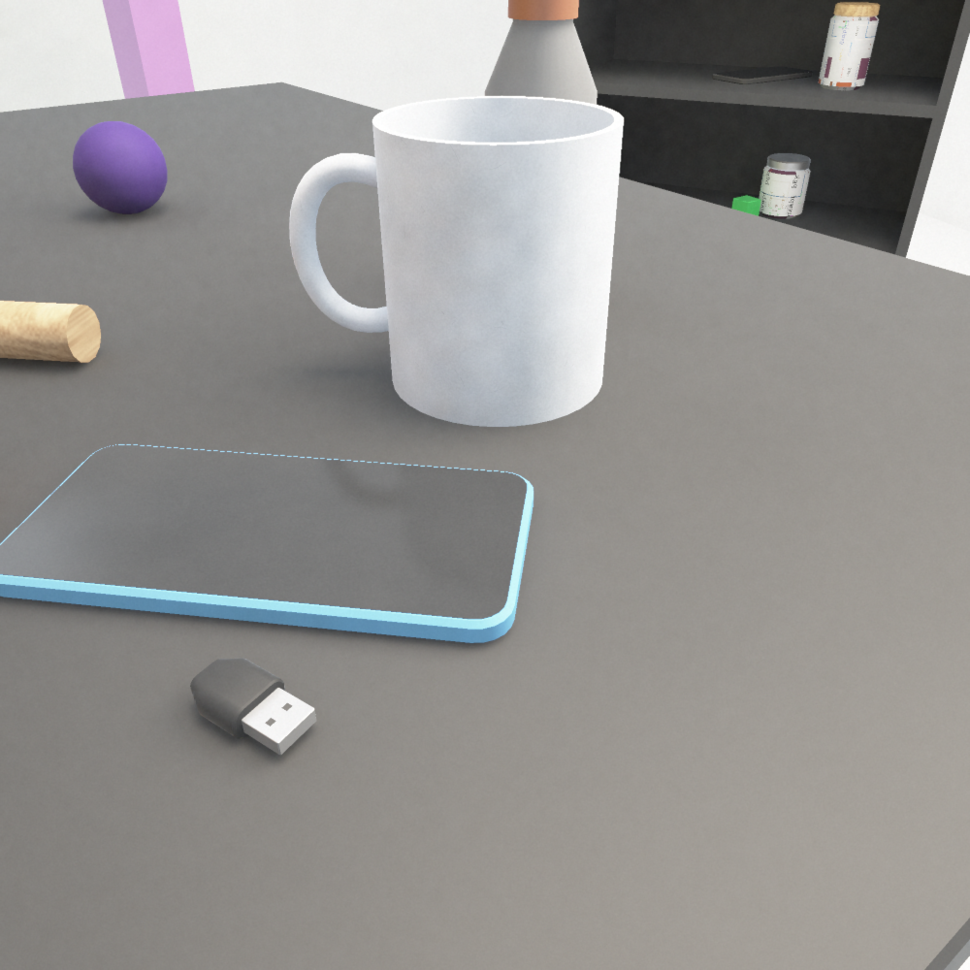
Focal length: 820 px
Looking at the phone at (280, 541) and the surface at (177, 169), the camera sits closer to the phone at (280, 541).
The additional distance from the camera to the ball at (119, 167), beyond the USB stick at (250, 703), is 32.3 cm.
In the comparison between the mug at (483, 252) and the surface at (435, 95), the closer to the camera is the mug at (483, 252).
From the lens, the surface at (21, 77) is about 255.2 cm away.
